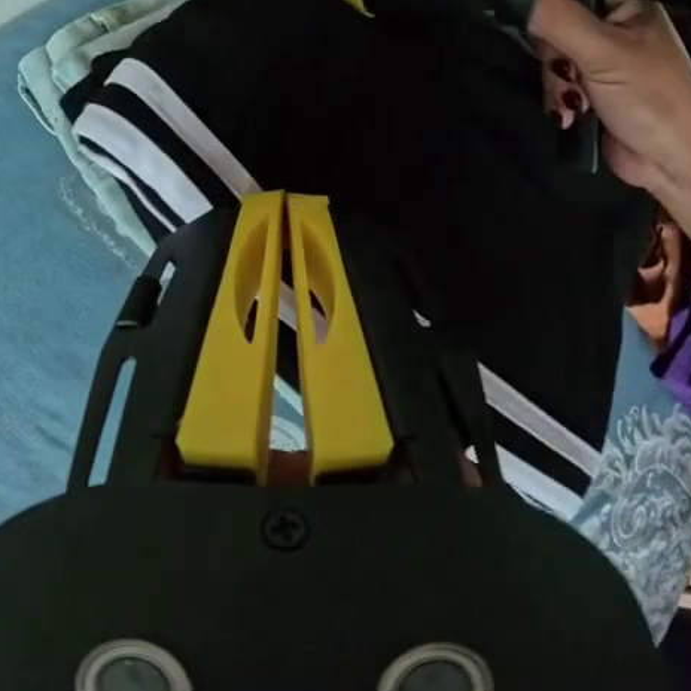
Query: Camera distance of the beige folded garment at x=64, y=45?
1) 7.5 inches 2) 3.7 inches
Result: 1) 7.5 inches
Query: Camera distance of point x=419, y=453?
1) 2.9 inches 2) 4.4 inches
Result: 1) 2.9 inches
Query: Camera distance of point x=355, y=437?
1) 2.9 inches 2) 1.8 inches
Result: 1) 2.9 inches
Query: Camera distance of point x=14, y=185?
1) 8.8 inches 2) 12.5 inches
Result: 1) 8.8 inches
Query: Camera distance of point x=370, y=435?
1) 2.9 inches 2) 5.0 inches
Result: 1) 2.9 inches
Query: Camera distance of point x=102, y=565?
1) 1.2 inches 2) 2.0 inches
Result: 2) 2.0 inches
